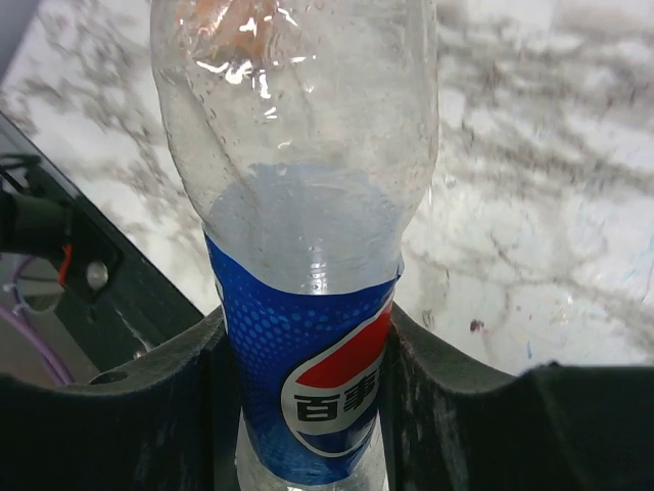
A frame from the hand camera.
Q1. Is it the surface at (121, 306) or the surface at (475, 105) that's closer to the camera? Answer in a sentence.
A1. The nearer one is the surface at (475, 105).

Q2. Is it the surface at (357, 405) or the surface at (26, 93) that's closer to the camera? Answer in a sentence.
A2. The nearer one is the surface at (357, 405).

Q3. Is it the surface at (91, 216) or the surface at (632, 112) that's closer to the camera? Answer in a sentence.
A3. The nearer one is the surface at (632, 112).

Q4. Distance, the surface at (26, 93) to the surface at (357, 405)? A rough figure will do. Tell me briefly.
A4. Straight line: 0.62 metres.

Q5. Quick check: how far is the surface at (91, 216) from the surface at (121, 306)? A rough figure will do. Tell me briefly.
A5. About 0.11 metres, straight-line.

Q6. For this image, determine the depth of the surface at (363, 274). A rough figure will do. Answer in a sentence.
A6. Its depth is about 0.09 metres.

